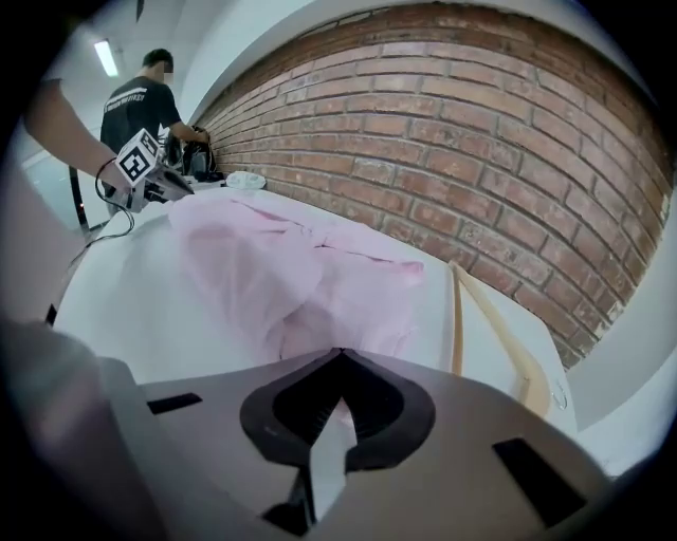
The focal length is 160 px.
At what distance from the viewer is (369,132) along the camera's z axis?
32.2 cm

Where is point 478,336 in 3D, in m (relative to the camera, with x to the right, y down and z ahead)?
(0.167, 0.079, 0.152)

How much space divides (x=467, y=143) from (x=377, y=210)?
257 mm

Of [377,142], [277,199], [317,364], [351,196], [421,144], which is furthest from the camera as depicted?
[277,199]

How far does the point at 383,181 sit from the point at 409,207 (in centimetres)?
9.2

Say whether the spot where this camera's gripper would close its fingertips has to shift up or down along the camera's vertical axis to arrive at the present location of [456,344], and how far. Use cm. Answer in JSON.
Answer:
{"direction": "down", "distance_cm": 2.4}

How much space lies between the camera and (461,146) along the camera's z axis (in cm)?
22.6

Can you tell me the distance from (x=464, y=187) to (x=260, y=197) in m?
0.596

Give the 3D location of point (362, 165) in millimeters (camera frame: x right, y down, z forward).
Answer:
(54, -275, 369)

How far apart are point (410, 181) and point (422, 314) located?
30.1 cm

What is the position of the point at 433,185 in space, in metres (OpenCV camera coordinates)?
(0.198, -0.186, 0.294)

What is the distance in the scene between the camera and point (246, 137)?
2.004 feet

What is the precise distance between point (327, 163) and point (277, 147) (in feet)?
0.928

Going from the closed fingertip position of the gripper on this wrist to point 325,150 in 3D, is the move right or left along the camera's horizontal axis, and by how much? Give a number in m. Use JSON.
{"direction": "left", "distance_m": 0.041}

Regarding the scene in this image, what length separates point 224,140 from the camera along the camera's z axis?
759mm

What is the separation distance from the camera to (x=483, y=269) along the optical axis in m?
0.285

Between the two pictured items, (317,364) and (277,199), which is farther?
(277,199)

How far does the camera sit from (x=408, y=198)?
33.6 cm

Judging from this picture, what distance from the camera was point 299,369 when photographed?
0.264 feet

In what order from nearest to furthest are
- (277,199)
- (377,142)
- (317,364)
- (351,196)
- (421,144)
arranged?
(317,364)
(421,144)
(377,142)
(351,196)
(277,199)

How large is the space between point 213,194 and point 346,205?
494 millimetres

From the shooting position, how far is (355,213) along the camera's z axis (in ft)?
1.421

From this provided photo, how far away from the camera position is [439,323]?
16.1 cm

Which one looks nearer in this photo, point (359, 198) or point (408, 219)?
point (408, 219)

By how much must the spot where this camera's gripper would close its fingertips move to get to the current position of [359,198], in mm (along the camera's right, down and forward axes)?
(55, -252, 304)

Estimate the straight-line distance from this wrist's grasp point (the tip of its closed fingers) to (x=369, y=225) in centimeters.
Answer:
37.1
